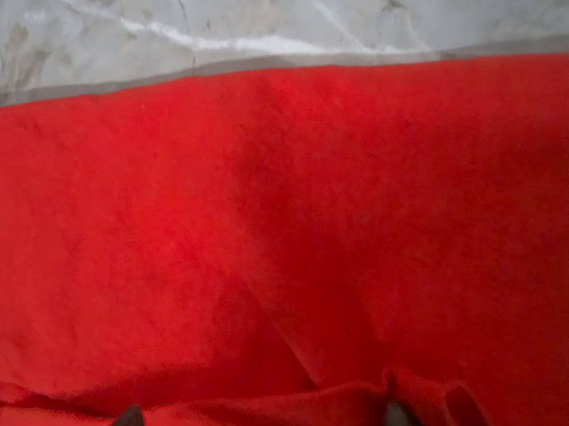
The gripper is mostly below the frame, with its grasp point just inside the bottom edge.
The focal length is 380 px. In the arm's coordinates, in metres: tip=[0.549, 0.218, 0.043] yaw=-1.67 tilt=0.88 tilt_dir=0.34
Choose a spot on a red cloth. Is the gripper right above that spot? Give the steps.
Red cloth: at (263, 251)
Going straight down, the gripper lands at: (278, 415)
Offset right in the image: about -0.004 m
Offset up in the image: about 0.043 m
Image right, in the arm's axes = (cos(yaw), sin(yaw)) = (cos(-1.67), sin(-1.67)) = (-0.099, -0.995)
Image up, in the arm's axes = (-sin(yaw), cos(yaw)) = (0.995, -0.099)
Move = offset right * image right + offset up * image up = -0.004 * (-0.099, -0.995) + 0.043 * (0.995, -0.099) = (0.043, 0.000) m
New position = tip + move = (0.549, 0.218) + (0.043, 0.000) = (0.592, 0.218) m
Distance to move = sqrt(0.043^2 + 0.000^2) = 0.043 m
Lined up (within 0.02 m)? 0.043 >= 0.02, so no
